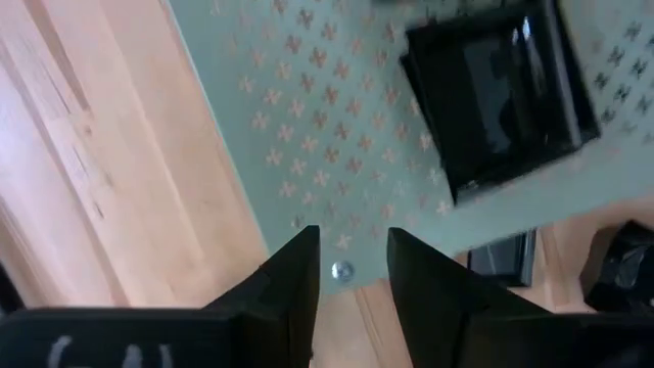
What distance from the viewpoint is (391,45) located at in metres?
0.137

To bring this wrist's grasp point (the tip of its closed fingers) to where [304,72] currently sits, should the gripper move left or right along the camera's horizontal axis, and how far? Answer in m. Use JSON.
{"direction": "left", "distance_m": 0.021}

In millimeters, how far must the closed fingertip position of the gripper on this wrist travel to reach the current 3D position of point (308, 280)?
38

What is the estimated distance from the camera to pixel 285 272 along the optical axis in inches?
2.83

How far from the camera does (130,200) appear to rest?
300mm

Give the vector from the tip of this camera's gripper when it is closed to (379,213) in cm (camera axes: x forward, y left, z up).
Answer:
(4.0, -1.3, 0.7)

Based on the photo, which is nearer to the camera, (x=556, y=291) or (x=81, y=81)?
(x=81, y=81)

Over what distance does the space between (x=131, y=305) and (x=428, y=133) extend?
1.065 ft

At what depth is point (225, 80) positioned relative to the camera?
137mm

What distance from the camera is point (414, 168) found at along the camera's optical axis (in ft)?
0.482

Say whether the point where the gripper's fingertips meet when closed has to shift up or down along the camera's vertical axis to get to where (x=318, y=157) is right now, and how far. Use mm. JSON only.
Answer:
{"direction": "up", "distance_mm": 32}

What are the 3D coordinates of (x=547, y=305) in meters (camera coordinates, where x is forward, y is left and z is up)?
(0.331, -0.220, -0.119)

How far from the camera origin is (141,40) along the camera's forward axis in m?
0.275

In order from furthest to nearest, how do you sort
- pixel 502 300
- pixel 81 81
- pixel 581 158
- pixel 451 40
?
pixel 81 81, pixel 581 158, pixel 451 40, pixel 502 300

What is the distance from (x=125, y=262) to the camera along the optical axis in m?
0.310

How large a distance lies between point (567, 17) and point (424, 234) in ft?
0.360

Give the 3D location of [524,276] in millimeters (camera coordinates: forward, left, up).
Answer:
(323, -192, -88)

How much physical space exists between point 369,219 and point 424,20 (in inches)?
3.43

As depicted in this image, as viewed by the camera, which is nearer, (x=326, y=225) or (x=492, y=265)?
(x=326, y=225)

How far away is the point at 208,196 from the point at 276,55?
0.647ft

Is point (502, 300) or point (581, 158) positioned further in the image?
point (581, 158)

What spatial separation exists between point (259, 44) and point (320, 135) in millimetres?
45

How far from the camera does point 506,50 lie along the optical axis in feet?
0.418

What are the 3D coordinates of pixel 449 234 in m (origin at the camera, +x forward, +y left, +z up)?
(0.152, -0.055, -0.022)

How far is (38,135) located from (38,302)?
0.525 ft

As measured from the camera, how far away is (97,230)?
11.95 inches

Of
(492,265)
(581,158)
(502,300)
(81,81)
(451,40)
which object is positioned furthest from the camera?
(492,265)
